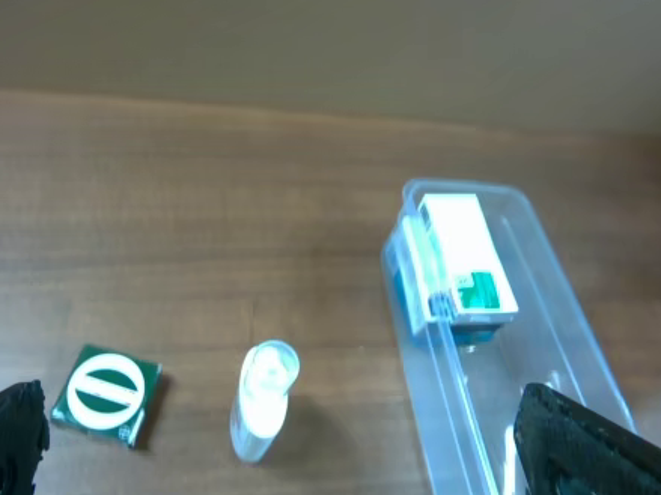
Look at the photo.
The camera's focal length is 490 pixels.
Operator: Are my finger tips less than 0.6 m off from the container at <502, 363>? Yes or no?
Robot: Yes.
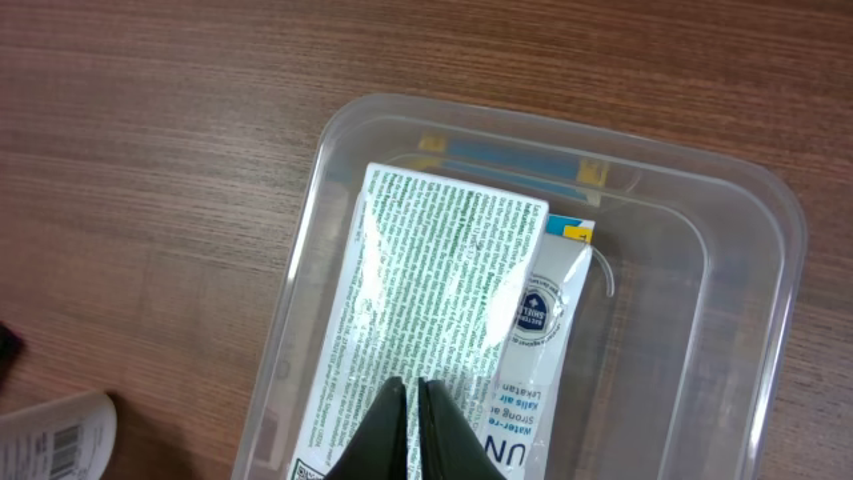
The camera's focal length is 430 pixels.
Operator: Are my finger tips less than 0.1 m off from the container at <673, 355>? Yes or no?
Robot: No.
